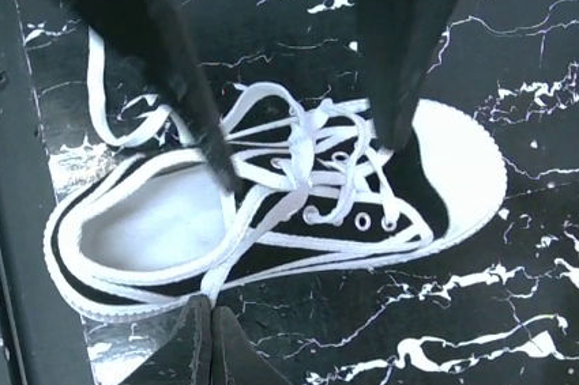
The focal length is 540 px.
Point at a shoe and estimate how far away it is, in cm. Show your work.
Position in the image: (150, 236)
Edge pixels: (45, 234), (491, 138)
Size in the image = √((491 − 45)² + (234 − 138)²) = 456 px
Physical size ≈ 23.3 cm
Distance = focal length × physical size / size in the image = 540 × 23.3 / 456 = 27.6 cm
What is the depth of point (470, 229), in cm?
27.8
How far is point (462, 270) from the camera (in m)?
0.312
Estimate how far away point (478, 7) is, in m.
0.334
